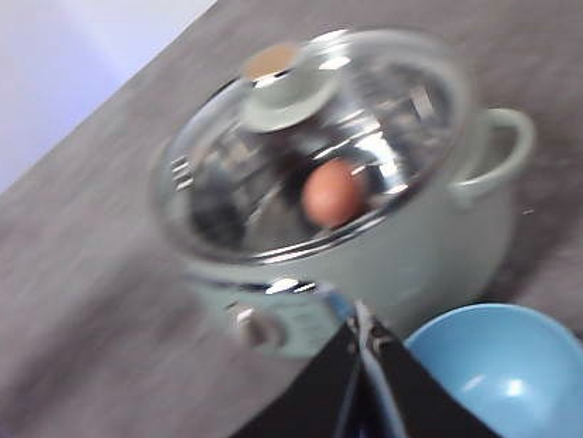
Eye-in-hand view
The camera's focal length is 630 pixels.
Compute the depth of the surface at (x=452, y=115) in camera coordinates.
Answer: 402 mm
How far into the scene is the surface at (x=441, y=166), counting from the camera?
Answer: 366 mm
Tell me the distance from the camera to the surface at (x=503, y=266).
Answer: 464 mm
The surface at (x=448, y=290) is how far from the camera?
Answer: 402 mm
